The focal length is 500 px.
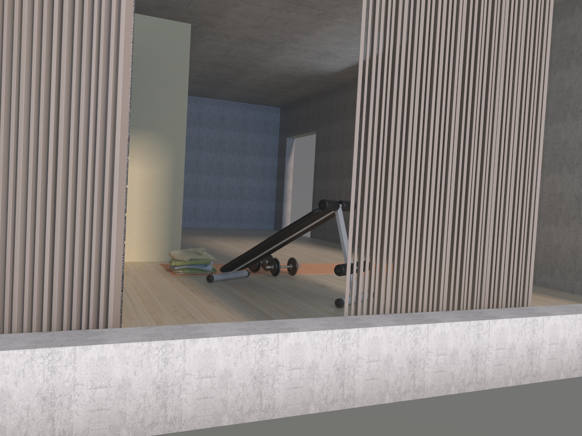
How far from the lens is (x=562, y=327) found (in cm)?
239

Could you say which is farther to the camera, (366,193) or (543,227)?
(543,227)

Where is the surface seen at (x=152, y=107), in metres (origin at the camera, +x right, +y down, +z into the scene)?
(-1.43, -1.14, 5.19)

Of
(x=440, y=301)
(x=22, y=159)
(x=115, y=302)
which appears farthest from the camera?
(x=440, y=301)

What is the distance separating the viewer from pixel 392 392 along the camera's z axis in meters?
2.01

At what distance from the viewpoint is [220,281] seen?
4.29 m

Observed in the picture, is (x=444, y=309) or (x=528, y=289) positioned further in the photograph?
(x=528, y=289)

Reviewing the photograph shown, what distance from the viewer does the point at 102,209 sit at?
5.79 ft

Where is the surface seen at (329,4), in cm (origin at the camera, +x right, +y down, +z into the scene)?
(40, -221, 520)

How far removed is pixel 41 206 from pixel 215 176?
929cm

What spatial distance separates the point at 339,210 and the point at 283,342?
2.05m

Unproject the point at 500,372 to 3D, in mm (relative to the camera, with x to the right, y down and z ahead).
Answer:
(933, 687, 2246)

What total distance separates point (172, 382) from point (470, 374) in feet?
4.20

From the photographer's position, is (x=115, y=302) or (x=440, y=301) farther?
(x=440, y=301)

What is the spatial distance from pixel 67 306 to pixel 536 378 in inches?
80.6

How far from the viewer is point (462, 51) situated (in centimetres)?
232

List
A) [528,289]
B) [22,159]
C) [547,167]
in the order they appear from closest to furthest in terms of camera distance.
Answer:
[22,159] → [528,289] → [547,167]

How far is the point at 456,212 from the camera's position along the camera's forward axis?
7.74ft

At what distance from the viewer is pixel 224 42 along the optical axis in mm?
6733

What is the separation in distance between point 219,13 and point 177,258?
2.88 meters

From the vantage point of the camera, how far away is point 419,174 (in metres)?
2.30

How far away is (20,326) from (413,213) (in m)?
1.62

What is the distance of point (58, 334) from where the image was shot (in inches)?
64.6
